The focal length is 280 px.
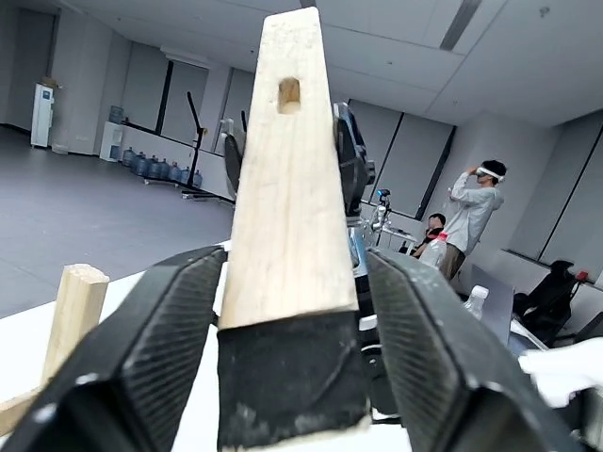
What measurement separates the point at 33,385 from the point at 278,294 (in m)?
0.45

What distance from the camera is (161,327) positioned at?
0.242 ft

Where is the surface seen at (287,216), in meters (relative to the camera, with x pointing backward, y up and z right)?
(-0.103, 0.009, -0.005)

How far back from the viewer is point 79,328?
24.7cm

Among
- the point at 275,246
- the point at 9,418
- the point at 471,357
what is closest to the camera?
the point at 471,357

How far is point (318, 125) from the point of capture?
0.13m

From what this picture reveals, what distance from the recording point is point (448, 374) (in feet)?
0.21

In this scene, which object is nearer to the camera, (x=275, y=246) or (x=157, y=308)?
(x=157, y=308)

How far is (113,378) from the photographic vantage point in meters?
0.07

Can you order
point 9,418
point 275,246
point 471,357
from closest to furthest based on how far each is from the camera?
point 471,357 → point 275,246 → point 9,418

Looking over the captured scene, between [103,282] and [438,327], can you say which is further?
[103,282]

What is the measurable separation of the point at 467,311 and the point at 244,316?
2.72 inches

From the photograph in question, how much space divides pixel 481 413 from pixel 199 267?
3.07 inches

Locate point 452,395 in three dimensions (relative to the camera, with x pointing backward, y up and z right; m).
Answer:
(-0.064, -0.035, 0.034)

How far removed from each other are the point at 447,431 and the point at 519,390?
19 millimetres

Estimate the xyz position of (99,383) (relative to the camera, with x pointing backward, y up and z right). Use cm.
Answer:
(-7.6, -3.8, -5.4)

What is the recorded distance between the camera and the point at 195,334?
0.275 feet

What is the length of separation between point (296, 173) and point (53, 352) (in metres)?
0.27

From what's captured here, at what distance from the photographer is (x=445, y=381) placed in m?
0.07

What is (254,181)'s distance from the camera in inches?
4.84

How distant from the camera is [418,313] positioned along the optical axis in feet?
0.24

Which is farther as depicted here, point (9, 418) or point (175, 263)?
point (9, 418)

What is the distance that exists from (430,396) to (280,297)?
0.05m
